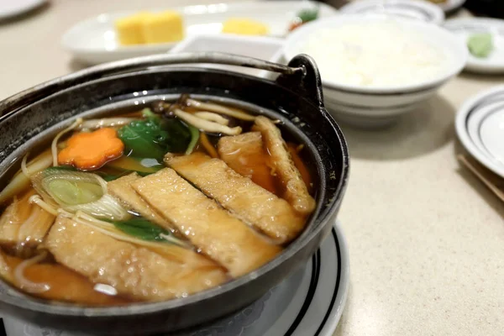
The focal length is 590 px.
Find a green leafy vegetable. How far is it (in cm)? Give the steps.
Position in the image: (154, 136)
Edge pixels: (119, 137), (190, 136)
Span in pixels = √((190 − 119)² + (137 − 136)²) = 71 px
True span ≈ 4.0 cm
Distance from the camera = focal length × true span ÷ span in pixels = 590 × 4.0 ÷ 71 = 33.2 cm
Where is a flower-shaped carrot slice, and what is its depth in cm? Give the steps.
Position in the image: (91, 149)
Edge pixels: (58, 158), (122, 141)
Span in pixels = √((122 − 58)² + (158 − 141)²) = 66 px
True span ≈ 3.6 cm
Distance from the camera = focal length × true span ÷ span in pixels = 590 × 3.6 ÷ 66 = 32.2 cm
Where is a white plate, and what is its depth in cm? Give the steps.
Position in the image: (233, 48)
Edge pixels: (173, 47), (280, 53)
Span in pixels = √((280 − 173)² + (53 − 47)²) = 107 px
True span ≈ 8.3 cm
Distance from the camera = focal length × true span ÷ span in pixels = 590 × 8.3 ÷ 107 = 45.8 cm
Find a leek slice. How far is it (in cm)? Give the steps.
Position in the image: (78, 193)
Edge pixels: (33, 175), (129, 214)
Span in pixels = √((129 − 33)² + (214 − 175)²) = 104 px
True span ≈ 5.3 cm
Distance from the camera = focal length × true span ÷ span in pixels = 590 × 5.3 ÷ 104 = 30.1 cm
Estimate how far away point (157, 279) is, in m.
0.257
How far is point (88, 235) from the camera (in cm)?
27.6
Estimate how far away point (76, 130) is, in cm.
33.1
